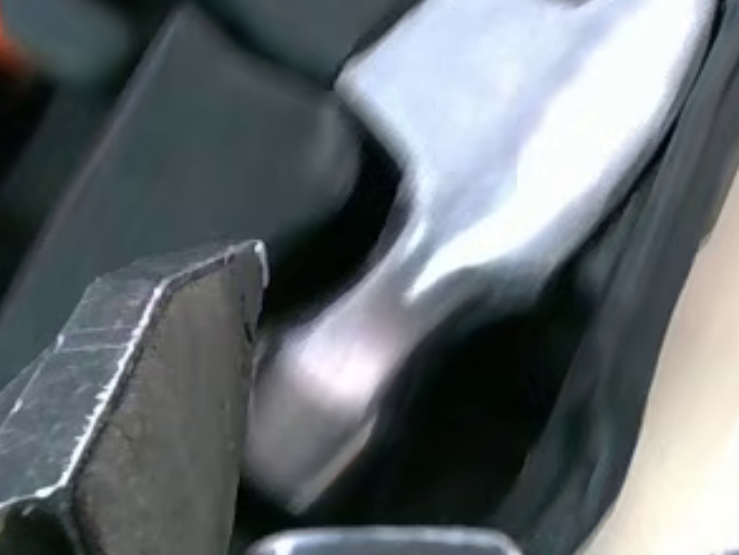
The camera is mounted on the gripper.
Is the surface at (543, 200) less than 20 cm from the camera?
Yes.
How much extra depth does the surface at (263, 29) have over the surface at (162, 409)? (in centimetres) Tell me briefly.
About 5.5 cm further away.
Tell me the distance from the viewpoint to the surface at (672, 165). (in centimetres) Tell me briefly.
Around 11.0 cm.
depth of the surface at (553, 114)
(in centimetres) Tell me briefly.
Roughly 11.6 cm from the viewpoint.
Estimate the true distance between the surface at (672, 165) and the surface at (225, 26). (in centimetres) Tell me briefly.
Around 6.2 cm.
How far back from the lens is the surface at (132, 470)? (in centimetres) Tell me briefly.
The surface at (132, 470) sits about 6.8 cm away.
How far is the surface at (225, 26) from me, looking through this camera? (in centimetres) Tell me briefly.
Estimated at 13.3 cm.
